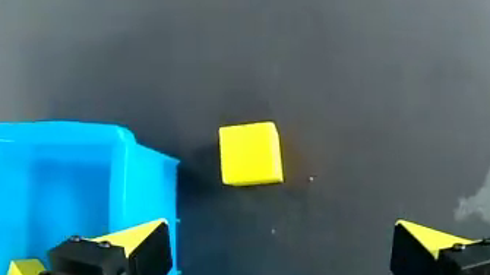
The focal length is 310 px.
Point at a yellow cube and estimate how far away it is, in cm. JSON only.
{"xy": [252, 158], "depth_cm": 15.9}
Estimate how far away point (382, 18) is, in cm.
20.5
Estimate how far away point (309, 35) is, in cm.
20.6
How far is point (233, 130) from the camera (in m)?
0.163
